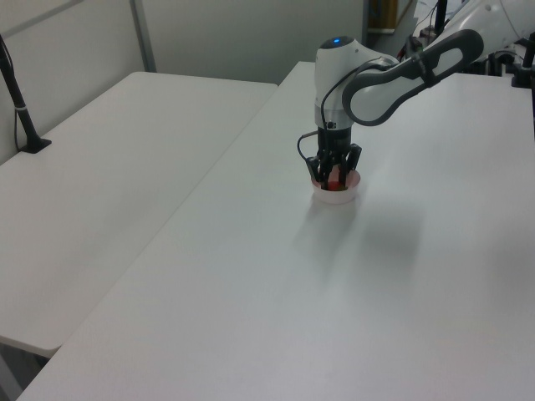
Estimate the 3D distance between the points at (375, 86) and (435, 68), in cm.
10.4
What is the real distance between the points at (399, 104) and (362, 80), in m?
0.079
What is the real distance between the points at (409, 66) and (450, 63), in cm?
6.9
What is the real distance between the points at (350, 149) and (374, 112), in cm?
23.8
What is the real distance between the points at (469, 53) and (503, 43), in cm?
6.8
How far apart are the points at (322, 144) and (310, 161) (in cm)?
4.6
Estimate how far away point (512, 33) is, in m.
0.853
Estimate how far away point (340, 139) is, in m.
1.102
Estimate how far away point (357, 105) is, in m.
0.936
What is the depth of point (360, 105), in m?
0.933
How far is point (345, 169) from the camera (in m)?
1.187
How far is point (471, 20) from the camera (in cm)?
85.3
